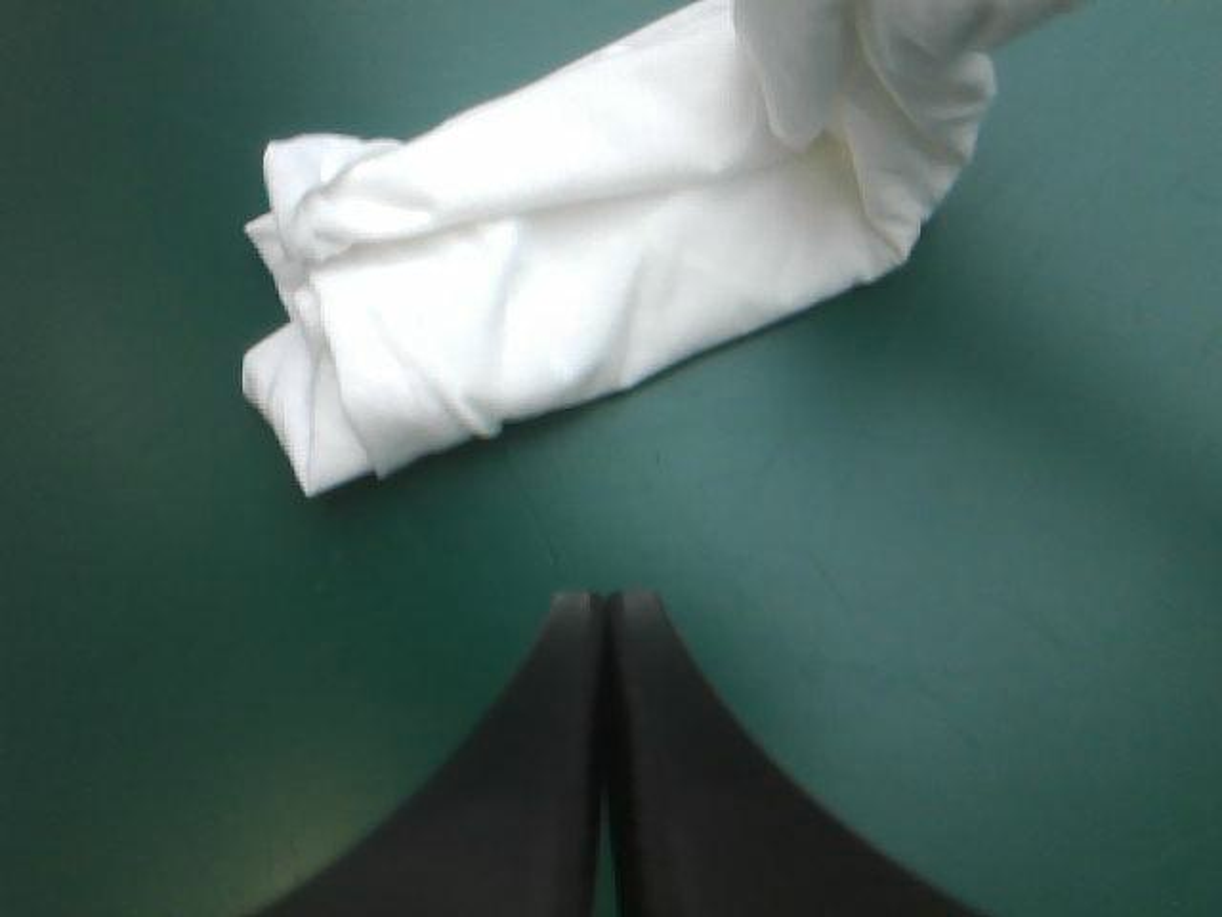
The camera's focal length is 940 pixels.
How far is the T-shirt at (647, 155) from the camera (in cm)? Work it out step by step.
True size ≈ 13.1 cm
Endpoints: (611, 44), (711, 346)
Size in the image = √((711 - 611)² + (346 - 44)²) = 318 px
Distance from the camera = focal length × true size / size in the image = 940 × 13.1 / 318 = 38.7 cm
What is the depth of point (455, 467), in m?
0.362
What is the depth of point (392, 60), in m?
0.402
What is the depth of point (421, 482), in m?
0.362
